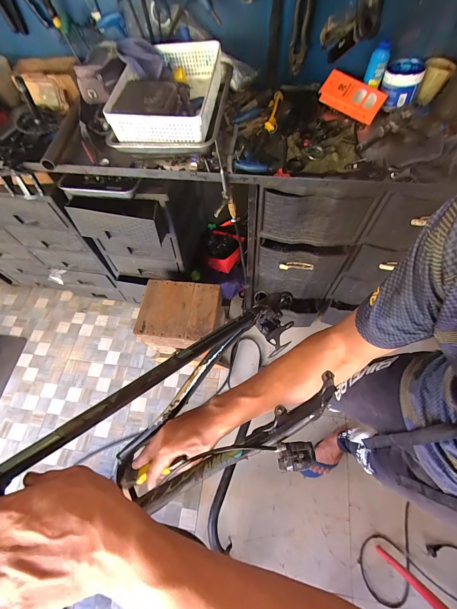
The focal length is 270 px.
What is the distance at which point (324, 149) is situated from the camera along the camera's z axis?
2.514ft

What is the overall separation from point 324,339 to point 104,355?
1287 millimetres

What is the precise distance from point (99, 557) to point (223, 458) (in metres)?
0.13

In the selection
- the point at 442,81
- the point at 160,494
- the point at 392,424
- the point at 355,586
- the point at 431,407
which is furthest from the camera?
the point at 355,586

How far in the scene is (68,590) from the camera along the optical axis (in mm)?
209

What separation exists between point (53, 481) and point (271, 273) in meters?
0.94

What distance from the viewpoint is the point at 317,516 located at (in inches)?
41.37

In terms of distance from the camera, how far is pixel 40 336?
58.00 inches

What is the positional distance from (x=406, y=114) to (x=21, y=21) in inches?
44.79

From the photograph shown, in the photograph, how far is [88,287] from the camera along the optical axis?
4.788ft

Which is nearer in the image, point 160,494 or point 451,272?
point 451,272

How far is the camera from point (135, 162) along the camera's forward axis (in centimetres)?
79.0

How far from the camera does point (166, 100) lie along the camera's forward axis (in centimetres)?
70.3

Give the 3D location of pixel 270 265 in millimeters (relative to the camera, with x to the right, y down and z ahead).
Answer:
(159, -149, 1027)

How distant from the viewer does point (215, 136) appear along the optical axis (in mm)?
729

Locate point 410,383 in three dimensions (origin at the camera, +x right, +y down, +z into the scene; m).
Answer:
(0.345, 0.149, 0.516)

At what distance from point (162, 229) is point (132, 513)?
893mm

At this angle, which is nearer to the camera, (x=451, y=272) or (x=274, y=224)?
(x=451, y=272)

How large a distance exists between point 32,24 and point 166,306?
36.73 inches

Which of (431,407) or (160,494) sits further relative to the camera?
(431,407)

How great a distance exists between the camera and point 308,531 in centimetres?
103.7

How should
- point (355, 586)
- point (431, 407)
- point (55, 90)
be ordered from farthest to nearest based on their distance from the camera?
point (355, 586), point (55, 90), point (431, 407)

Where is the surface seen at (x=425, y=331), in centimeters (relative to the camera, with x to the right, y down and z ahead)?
(22.3, 3.1, 30.8)
